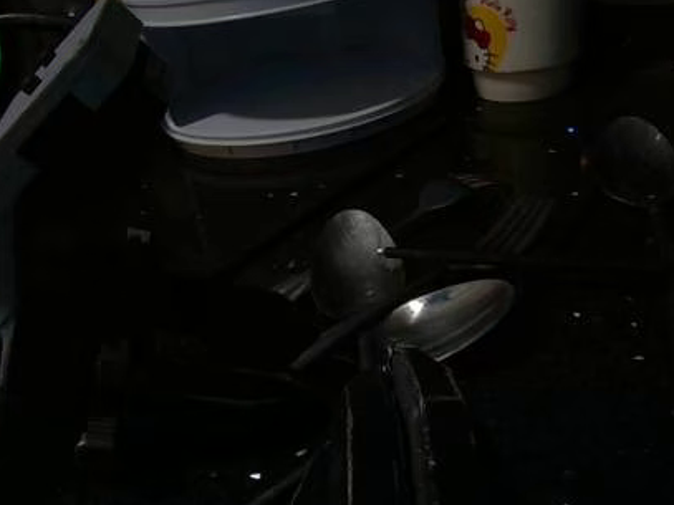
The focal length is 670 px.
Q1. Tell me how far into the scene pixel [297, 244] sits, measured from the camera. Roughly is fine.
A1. 35 centimetres

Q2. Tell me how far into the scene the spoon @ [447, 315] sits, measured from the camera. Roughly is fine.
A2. 25 centimetres

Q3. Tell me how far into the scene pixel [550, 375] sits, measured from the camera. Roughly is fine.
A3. 24 centimetres

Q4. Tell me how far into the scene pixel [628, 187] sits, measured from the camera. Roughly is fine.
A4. 33 centimetres

